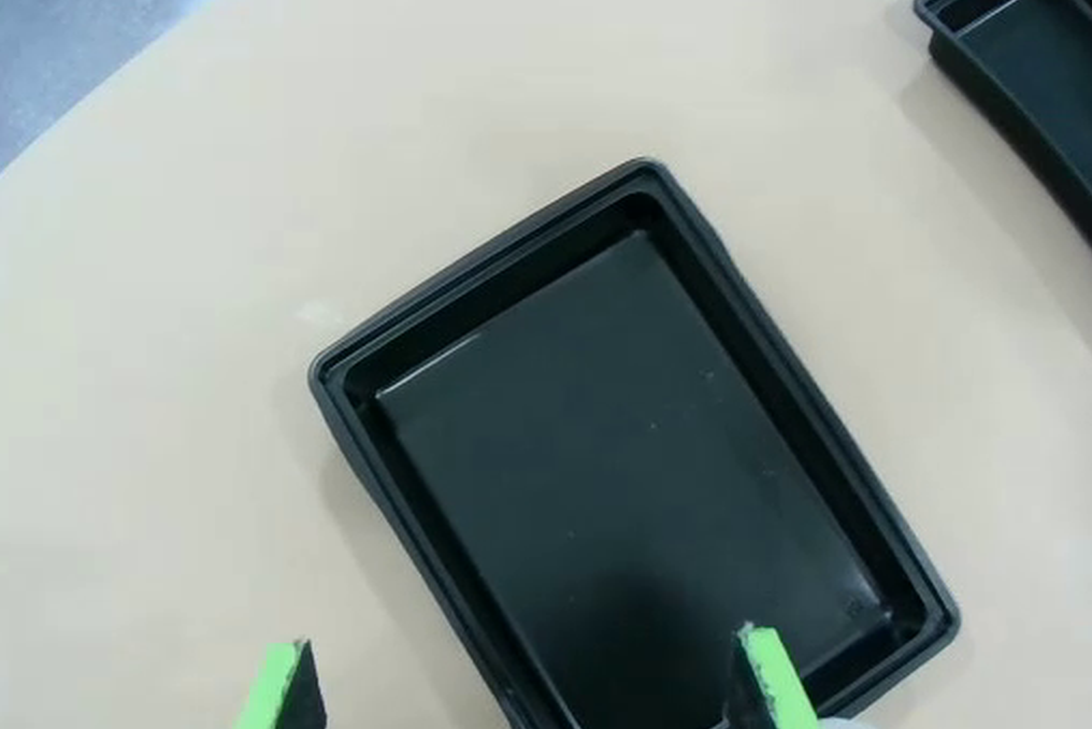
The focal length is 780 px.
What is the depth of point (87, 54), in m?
1.337
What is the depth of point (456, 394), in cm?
27.4
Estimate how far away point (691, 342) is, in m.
0.267
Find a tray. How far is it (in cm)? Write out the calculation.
Location: (602, 456)
Edge pixels: (450, 618), (814, 389)
Apparent size = sqrt((814 - 450)^2 + (618 - 389)^2) = 430 px
Physical size: about 13.4 cm
Depth = focal length * physical size / apparent size = 780 * 13.4 / 430 = 24.3 cm
